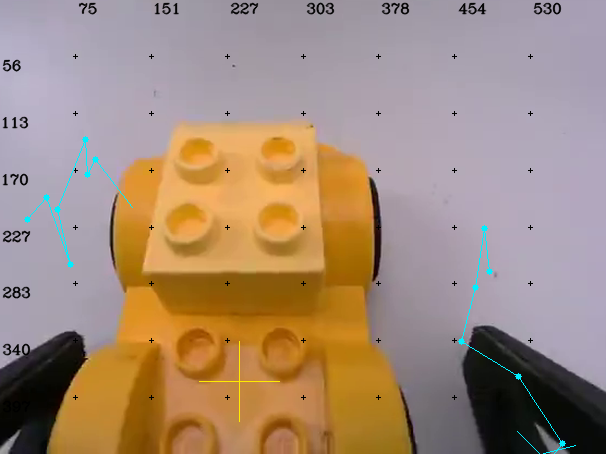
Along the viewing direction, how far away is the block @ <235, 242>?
approx. 7.5 cm
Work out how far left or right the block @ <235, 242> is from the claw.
left 0.7 cm
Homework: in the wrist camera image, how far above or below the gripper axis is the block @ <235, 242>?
up 3.3 cm
